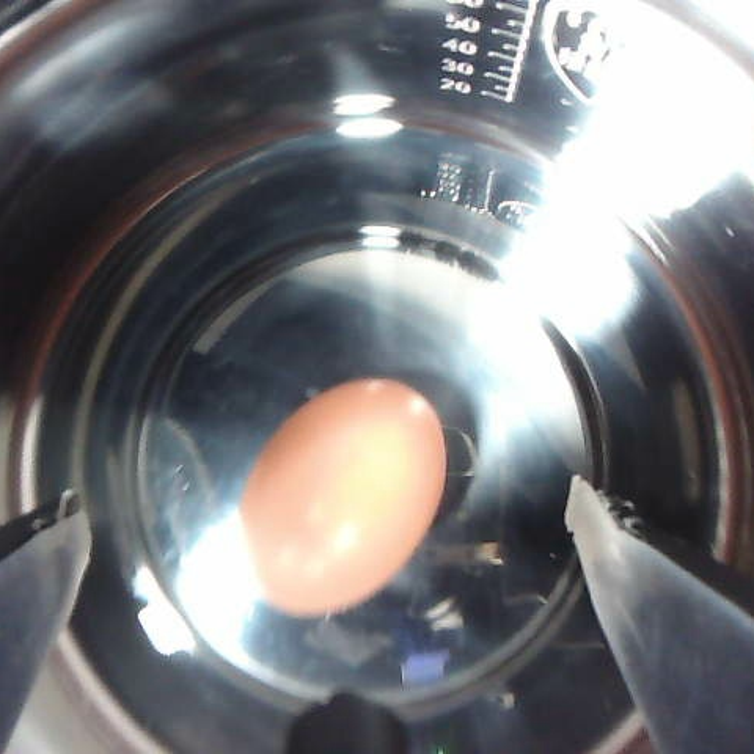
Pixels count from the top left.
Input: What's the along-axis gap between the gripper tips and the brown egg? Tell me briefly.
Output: Something like 0.019m.
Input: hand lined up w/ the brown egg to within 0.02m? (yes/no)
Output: yes
